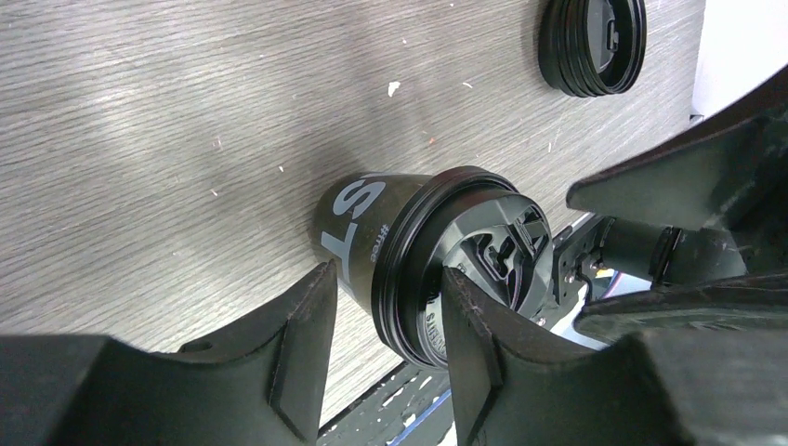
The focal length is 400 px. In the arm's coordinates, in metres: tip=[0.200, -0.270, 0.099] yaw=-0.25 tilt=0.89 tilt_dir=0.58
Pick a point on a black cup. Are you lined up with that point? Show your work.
Black cup: at (400, 225)
Spot straight below the gripper: (387, 273)
Gap right in the picture ≈ 0.004 m
Gap up in the picture ≈ 0.018 m
Picture right, in the arm's axes = (cos(yaw), sin(yaw)) = (cos(-0.25), sin(-0.25)) = (0.969, -0.247)
Picture up, in the arm's axes = (-sin(yaw), cos(yaw)) = (0.247, 0.969)
Move = gap right * picture right + gap up * picture up = 0.004 * (0.969, -0.247) + 0.018 * (0.247, 0.969) = (0.008, 0.016) m
Target = tip + move = (0.200, -0.270) + (0.008, 0.016) = (0.208, -0.254) m
Length of the move = sqrt(0.008^2 + 0.016^2) = 0.018 m
Lined up (within 0.02 m)? 0.018 < 0.02, so yes
